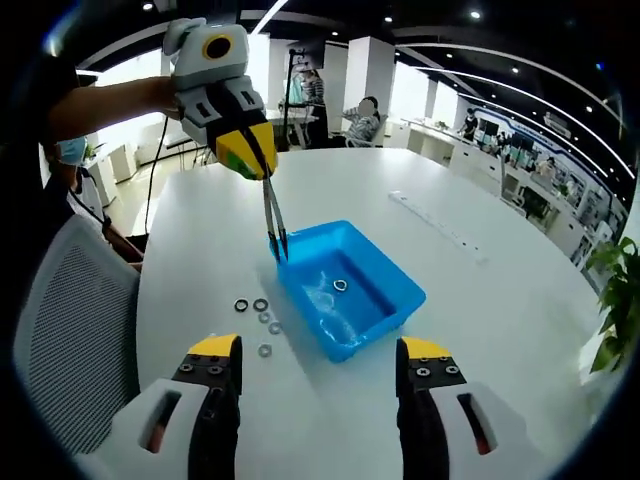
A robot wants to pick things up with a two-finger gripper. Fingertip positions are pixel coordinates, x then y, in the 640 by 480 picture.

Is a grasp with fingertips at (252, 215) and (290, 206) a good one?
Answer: Yes

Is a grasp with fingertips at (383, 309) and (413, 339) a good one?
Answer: Yes

